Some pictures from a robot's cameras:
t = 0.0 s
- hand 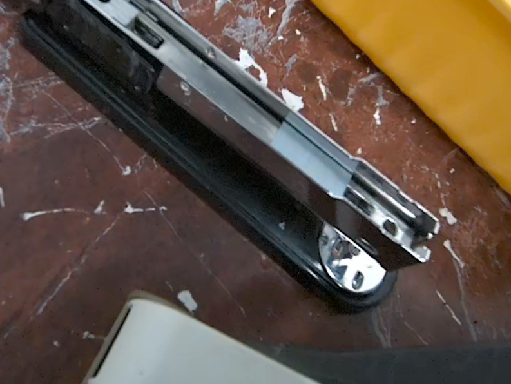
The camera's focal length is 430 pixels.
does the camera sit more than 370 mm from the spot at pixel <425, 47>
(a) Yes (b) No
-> (b) No
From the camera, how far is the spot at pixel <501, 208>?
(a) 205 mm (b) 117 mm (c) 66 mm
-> (a) 205 mm
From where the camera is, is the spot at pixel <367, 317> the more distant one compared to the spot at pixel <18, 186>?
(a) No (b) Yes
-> (b) Yes
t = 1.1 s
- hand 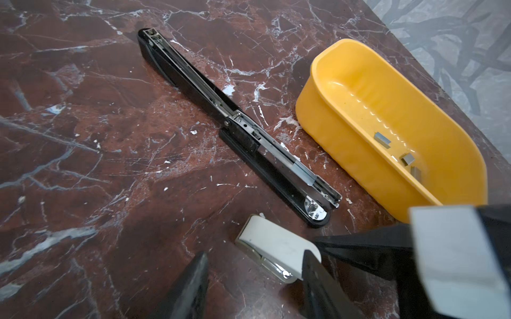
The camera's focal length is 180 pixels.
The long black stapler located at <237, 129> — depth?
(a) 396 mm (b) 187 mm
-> (b) 187 mm
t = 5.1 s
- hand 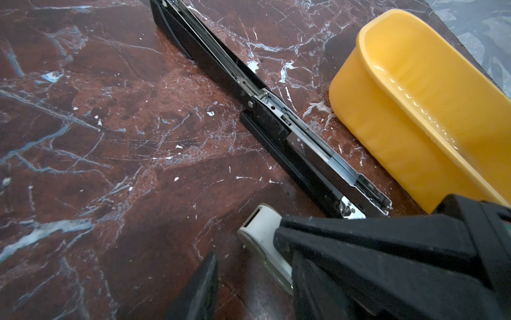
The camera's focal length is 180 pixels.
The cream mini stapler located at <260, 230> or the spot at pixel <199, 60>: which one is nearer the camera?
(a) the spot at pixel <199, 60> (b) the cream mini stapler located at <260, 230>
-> (b) the cream mini stapler located at <260, 230>
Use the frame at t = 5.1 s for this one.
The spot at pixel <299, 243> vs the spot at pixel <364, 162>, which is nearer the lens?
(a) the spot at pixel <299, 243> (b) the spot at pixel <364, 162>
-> (a) the spot at pixel <299, 243>
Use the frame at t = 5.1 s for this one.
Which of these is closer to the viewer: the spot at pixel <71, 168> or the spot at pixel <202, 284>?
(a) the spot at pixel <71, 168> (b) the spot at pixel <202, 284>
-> (b) the spot at pixel <202, 284>
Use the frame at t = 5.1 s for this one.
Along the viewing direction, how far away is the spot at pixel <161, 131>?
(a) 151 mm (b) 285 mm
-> (a) 151 mm
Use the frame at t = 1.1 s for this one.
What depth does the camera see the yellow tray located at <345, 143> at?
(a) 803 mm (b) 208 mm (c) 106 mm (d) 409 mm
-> (b) 208 mm
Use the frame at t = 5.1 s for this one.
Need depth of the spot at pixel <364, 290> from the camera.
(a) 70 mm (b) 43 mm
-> (a) 70 mm
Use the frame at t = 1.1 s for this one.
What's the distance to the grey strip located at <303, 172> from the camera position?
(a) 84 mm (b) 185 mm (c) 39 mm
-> (b) 185 mm
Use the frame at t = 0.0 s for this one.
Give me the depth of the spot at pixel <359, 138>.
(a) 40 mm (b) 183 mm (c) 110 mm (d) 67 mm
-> (b) 183 mm
